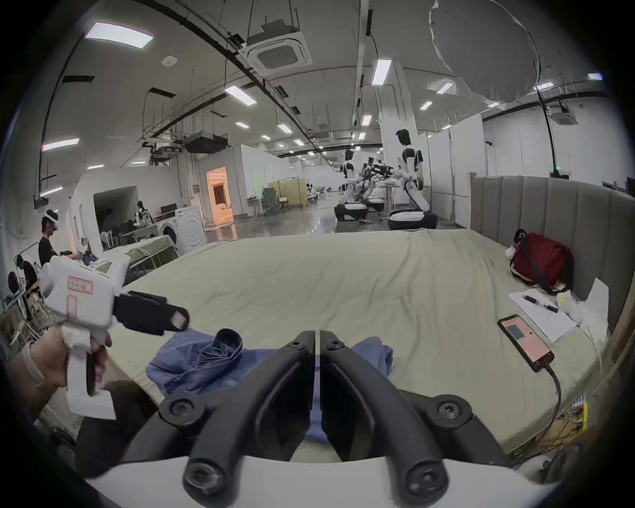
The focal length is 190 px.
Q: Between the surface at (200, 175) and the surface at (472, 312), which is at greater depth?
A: the surface at (200, 175)
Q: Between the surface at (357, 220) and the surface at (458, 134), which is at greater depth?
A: the surface at (357, 220)
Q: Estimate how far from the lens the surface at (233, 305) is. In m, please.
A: approximately 0.49 meters
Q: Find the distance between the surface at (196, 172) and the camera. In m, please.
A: approximately 6.54 meters
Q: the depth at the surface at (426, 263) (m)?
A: approximately 0.61 meters
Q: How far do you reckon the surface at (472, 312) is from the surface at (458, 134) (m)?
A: approximately 3.29 meters
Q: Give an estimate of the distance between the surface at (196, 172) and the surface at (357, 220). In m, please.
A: approximately 7.24 meters
